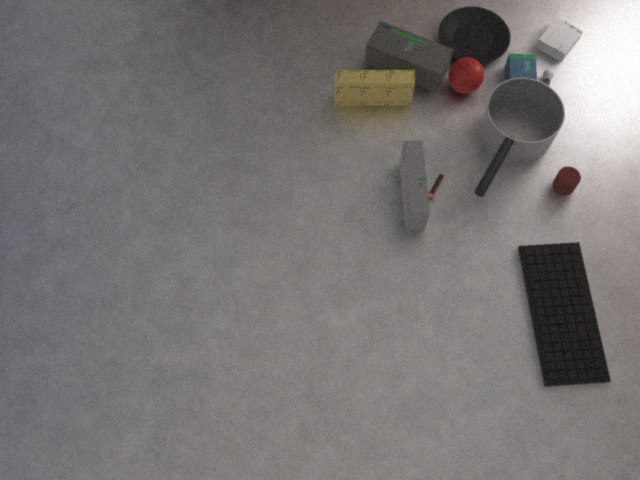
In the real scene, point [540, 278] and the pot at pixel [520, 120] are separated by 0.4 metres, point to point.
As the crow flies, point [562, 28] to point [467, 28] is 0.2 metres.
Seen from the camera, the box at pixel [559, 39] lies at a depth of 1.8 metres.
